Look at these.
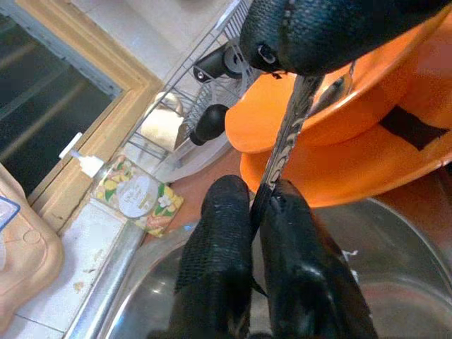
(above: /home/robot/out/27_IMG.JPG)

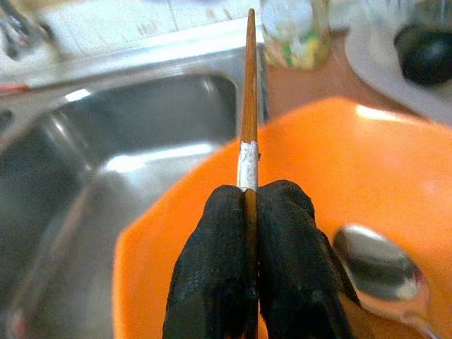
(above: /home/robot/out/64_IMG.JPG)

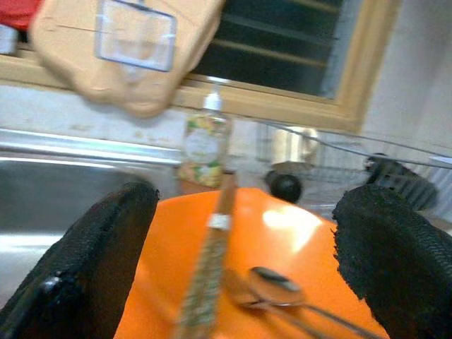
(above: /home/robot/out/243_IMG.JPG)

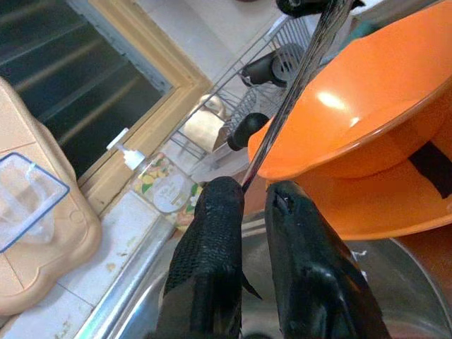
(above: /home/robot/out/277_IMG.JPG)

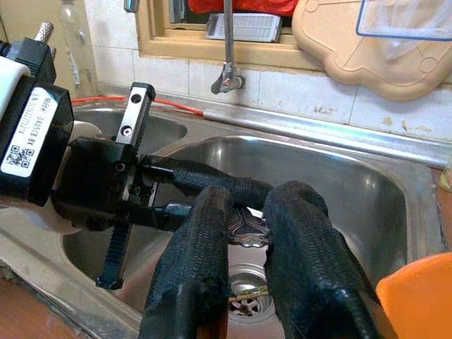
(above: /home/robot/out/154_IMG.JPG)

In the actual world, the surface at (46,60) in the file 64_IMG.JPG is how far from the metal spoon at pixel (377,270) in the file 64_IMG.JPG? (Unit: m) 0.614
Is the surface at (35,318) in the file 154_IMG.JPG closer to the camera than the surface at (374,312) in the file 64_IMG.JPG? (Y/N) N.
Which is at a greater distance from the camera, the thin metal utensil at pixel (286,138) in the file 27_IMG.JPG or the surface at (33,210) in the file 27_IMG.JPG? surface at (33,210) in the file 27_IMG.JPG
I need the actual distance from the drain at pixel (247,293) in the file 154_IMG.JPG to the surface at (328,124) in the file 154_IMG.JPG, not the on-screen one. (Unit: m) 0.325
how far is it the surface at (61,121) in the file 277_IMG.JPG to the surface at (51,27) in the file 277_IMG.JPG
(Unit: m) 0.240
